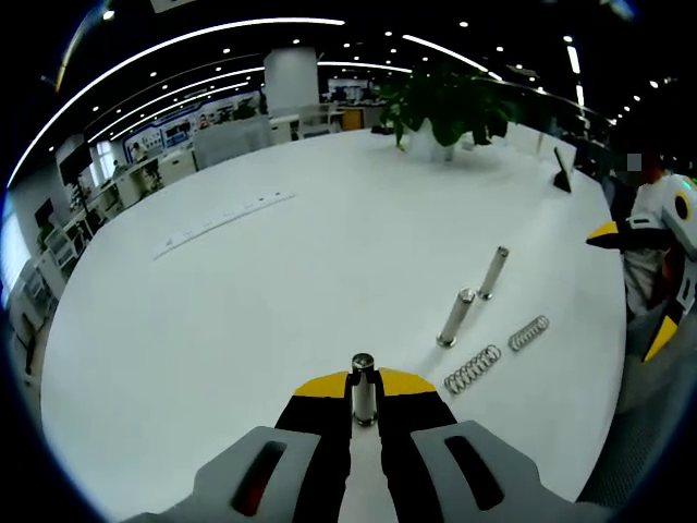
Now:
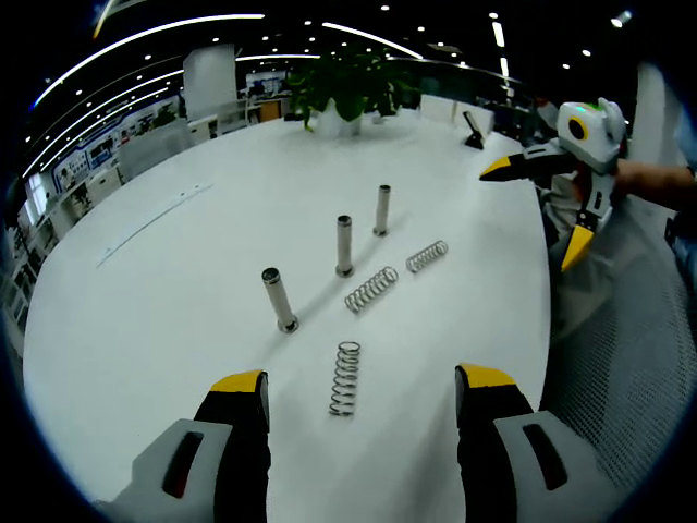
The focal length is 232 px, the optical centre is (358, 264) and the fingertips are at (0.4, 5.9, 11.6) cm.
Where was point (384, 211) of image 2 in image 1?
[496, 276]
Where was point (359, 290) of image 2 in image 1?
[461, 370]
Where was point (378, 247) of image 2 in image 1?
[481, 314]
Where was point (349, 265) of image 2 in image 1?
[453, 336]
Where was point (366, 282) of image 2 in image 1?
[469, 362]
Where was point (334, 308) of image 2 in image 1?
[431, 385]
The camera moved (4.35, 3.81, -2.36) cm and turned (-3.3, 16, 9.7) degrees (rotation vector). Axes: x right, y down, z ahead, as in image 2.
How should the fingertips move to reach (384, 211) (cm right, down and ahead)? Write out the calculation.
Match in image 1: (496, 276)
Lens distortion: large, but it mostly cancels out here
With the camera's turn undone = (496, 276) rotated by (3.3, -16, -9.7) degrees = (418, 246)
Parallax in y = 246 − 211 = 35 px
Pixels from centre = 246 − 264 = -18 px
Depth = (focal length × move down − pixels from centre × move ahead) / parallax = (232 × 3.81 − (-18) × (-2.36)) / 35 = (883.92 − 42.48) / 35 = 841.44 / 35 = 24.0 cm
Right of the camera = (x − centre x) × depth / focal length = (384 − 358) × 24.0 / 232 = 2.7 cm
Down from the camera = (y − centre y) × depth / focal length = (211 − 264) × 24.0 / 232 = -5.5 cm
From the fingertips = (right, down, depth) − fingertips = (2.7, -5.5, 24.0) − (0.4, 5.9, 11.6) = (2.3, -11.4, 12.4) cm
Is that point where the fingertips would close? no
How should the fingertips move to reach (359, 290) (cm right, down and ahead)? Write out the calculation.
Match in image 1: (461, 370)
Lens distortion: too large to triangulate
Depth ≈ 19.9 cm
Right of the camera = (x − centre x) × depth / focal length = (359 − 358) × 19.9 / 232 = 0.1 cm
Down from the camera = (y − centre y) × depth / focal length = (290 − 264) × 19.9 / 232 = 2.2 cm
From the fingertips = (right, down, depth) − fingertips = (0.1, 2.2, 19.9) − (0.4, 5.9, 11.6) = (-0.3, -3.7, 8.3) cm
Is that point where the fingertips would close? no
